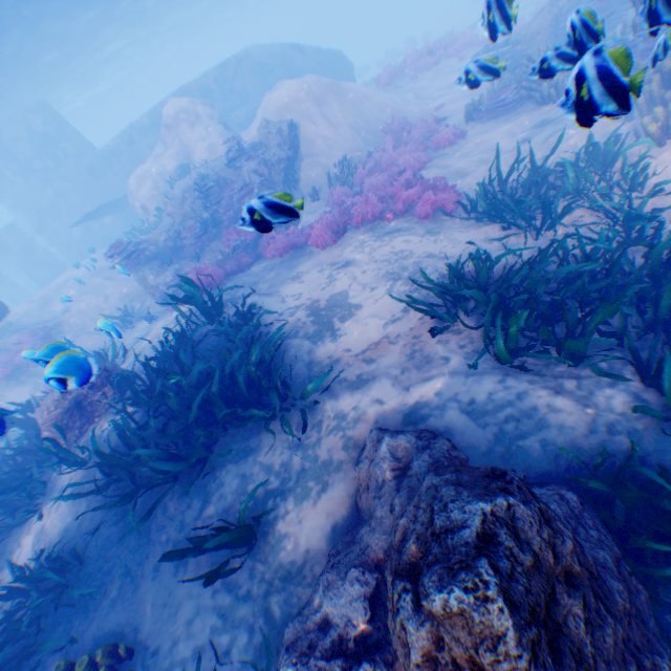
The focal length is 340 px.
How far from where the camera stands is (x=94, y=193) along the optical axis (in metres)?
25.9

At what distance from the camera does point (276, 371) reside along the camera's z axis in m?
5.91

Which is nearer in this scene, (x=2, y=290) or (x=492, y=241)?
(x=492, y=241)

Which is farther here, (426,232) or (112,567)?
(426,232)

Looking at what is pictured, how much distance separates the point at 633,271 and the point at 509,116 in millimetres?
9585

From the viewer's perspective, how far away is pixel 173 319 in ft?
30.9

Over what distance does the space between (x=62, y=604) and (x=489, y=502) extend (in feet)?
21.3

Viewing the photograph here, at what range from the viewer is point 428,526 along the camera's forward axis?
2338mm

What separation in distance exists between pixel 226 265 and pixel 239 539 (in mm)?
9221

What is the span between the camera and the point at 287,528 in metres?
4.63

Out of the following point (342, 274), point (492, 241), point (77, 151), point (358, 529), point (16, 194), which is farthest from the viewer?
point (16, 194)

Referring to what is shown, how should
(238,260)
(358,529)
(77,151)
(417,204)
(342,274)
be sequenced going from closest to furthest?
1. (358,529)
2. (342,274)
3. (417,204)
4. (238,260)
5. (77,151)

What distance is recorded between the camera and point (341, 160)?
13930 millimetres

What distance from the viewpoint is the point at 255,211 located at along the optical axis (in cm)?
312

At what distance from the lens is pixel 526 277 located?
5.36m

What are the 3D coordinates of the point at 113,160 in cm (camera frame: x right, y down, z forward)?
(-1665, -1311, 2519)

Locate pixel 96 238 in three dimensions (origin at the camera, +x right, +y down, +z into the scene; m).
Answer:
(-19.24, -7.82, 27.06)

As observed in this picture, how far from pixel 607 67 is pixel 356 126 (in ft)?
47.3

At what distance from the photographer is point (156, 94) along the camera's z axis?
7025 cm

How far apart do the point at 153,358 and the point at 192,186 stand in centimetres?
1059

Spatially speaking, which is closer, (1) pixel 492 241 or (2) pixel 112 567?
(2) pixel 112 567

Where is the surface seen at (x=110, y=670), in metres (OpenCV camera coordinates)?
(-2.89, 4.30, 4.30)

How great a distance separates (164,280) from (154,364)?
6.32 metres
